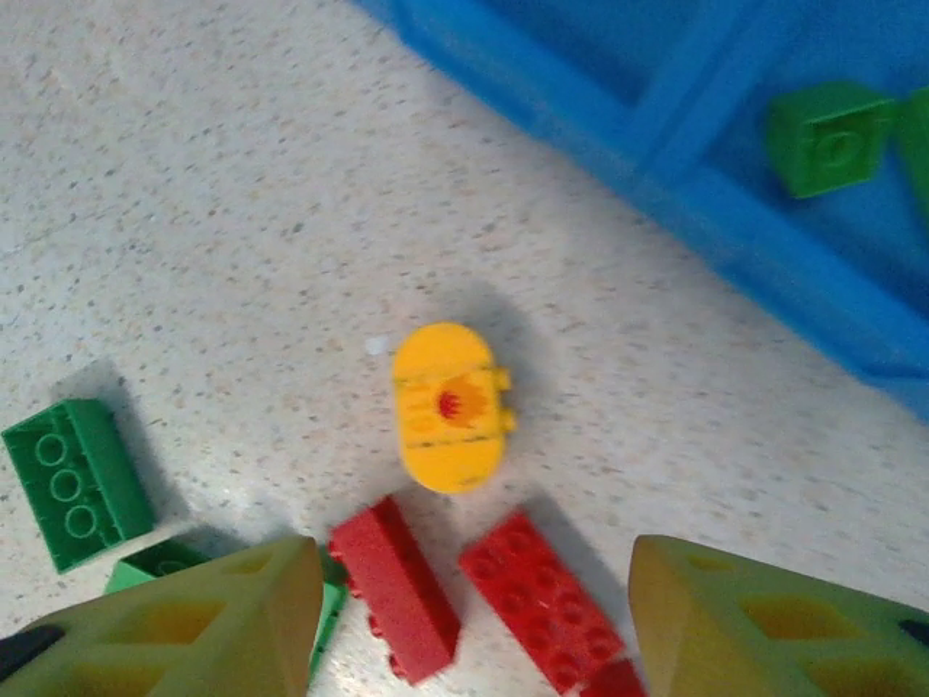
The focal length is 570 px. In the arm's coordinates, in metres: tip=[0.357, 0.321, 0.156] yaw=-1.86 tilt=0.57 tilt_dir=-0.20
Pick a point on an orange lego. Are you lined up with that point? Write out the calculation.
Orange lego: at (453, 420)
Going straight down, the gripper lands at: (492, 483)
Error right in the picture ≈ -0.014 m
Error up in the picture ≈ 0.023 m
Picture right, in the arm's axes = (cos(yaw), sin(yaw)) = (cos(-1.86), sin(-1.86)) = (-0.285, -0.958)
Picture up, in the arm's axes = (-sin(yaw), cos(yaw)) = (0.958, -0.285)
Move = error right × picture right + error up × picture up = -0.014 × (-0.285, -0.958) + 0.023 × (0.958, -0.285) = (0.026, 0.007) m
Target = tip + move = (0.357, 0.321) + (0.026, 0.007) = (0.383, 0.328) m
Length of the move = √(0.026² + 0.007²) = 0.027 m
Lined up (within 0.02 m)? 0.027 ≥ 0.02, so no
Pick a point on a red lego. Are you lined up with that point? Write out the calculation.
Red lego: at (414, 617)
Going straight down, the gripper lands at: (492, 483)
Error right in the picture ≈ -0.028 m
Error up in the picture ≈ -0.048 m
Picture right, in the arm's axes = (cos(yaw), sin(yaw)) = (cos(-1.86), sin(-1.86)) = (-0.285, -0.958)
Picture up, in the arm's axes = (-sin(yaw), cos(yaw)) = (0.958, -0.285)
Move = error right × picture right + error up × picture up = -0.028 × (-0.285, -0.958) + (-0.048) × (0.958, -0.285) = (-0.038, 0.041) m
Target = tip + move = (0.357, 0.321) + (-0.038, 0.041) = (0.319, 0.362) m
Length of the move = √((-0.038)² + 0.041²) = 0.056 m
Lined up (within 0.02 m)? 0.056 ≥ 0.02, so no
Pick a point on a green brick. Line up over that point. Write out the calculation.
Green brick: at (68, 456)
Going straight down, the gripper lands at: (492, 483)
Error right in the picture ≈ -0.174 m
Error up in the picture ≈ 0.009 m
Picture right, in the arm's axes = (cos(yaw), sin(yaw)) = (cos(-1.86), sin(-1.86)) = (-0.285, -0.958)
Picture up, in the arm's axes = (-sin(yaw), cos(yaw)) = (0.958, -0.285)
Move = error right × picture right + error up × picture up = -0.174 × (-0.285, -0.958) + 0.009 × (0.958, -0.285) = (0.058, 0.164) m
Target = tip + move = (0.357, 0.321) + (0.058, 0.164) = (0.415, 0.485) m
Length of the move = √(0.058² + 0.164²) = 0.174 m
Lined up already (within 0.02 m)? 0.174 ≥ 0.02, so no
